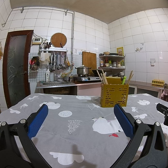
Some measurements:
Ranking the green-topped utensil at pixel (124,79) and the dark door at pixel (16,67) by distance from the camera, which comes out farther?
dark door
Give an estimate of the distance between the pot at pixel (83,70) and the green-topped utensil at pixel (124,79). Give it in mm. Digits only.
1080
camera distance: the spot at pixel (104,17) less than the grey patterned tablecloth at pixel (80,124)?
no
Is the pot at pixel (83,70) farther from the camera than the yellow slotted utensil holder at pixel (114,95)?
yes
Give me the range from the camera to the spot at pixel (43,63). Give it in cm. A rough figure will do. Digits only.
132
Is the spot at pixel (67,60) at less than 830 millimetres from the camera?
no
